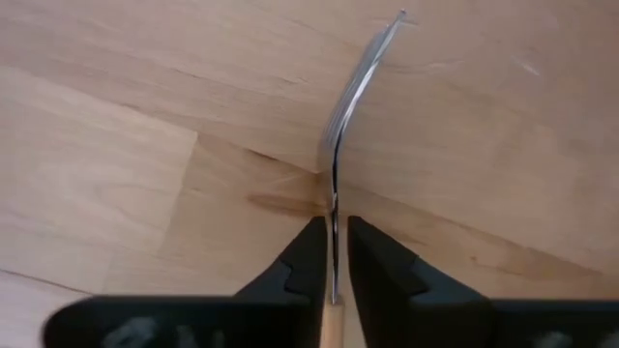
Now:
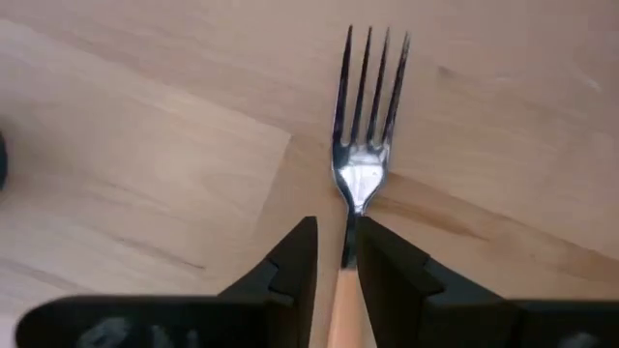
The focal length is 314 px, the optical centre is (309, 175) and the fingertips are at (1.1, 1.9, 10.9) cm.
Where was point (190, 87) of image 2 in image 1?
[67, 79]
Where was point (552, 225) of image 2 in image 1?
[495, 225]
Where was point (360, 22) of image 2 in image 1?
out of view
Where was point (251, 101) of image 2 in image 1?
[145, 96]
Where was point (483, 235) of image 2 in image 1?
[421, 239]
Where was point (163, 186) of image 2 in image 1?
[38, 200]
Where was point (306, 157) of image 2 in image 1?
[215, 160]
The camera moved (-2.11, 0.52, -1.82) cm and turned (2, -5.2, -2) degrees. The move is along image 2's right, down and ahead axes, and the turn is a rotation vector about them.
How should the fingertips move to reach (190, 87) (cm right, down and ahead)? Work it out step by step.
In image 1: (67, 79)
Lens distortion: small
With the camera's turn undone = (67, 79) rotated by (-2, 5.2, 2) degrees = (115, 89)
Disparity in x = 115 − 190 = -75 px
Pixels from centre = 115 − 309 = -194 px
Depth = (focal length × move right − pixels from centre × move ahead) / disparity = (314 × (-2.11) − (-194) × (-1.82)) / (-75) = (-662.54 − 353.08) / (-75) = -1015.62 / (-75) = 13.5 cm
Right of the camera = (x − centre x) × depth / focal length = (190 − 309) × 13.5 / 314 = -5.1 cm
Down from the camera = (y − centre y) × depth / focal length = (87 − 175) × 13.5 / 314 = -3.8 cm
From the fingertips = (right, down, depth) − fingertips = (-5.1, -3.8, 13.5) − (1.1, 1.9, 10.9) = (-6.2, -5.7, 2.6) cm
Between the fingers? no
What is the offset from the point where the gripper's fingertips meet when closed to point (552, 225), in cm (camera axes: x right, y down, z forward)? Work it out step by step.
In image 1: (495, 225)
Lens distortion: small
With the camera's turn undone = (495, 225) rotated by (-2, 5.2, 2) degrees = (535, 247)
Disparity in y = 247 − 225 = 22 px
Pixels from centre = 247 − 175 = 72 px
Depth = (focal length × move down − pixels from centre × move ahead) / disparity = (314 × 0.52 − 72 × (-1.82)) / 22 = (163.28 − (-131.04)) / 22 = 294.32 / 22 = 13.4 cm
Right of the camera = (x − centre x) × depth / focal length = (552 − 309) × 13.4 / 314 = 10.4 cm
Down from the camera = (y − centre y) × depth / focal length = (225 − 175) × 13.4 / 314 = 2.1 cm
From the fingertips = (right, down, depth) − fingertips = (10.4, 2.1, 13.4) − (1.1, 1.9, 10.9) = (9.3, 0.2, 2.5) cm
Between the fingers? no
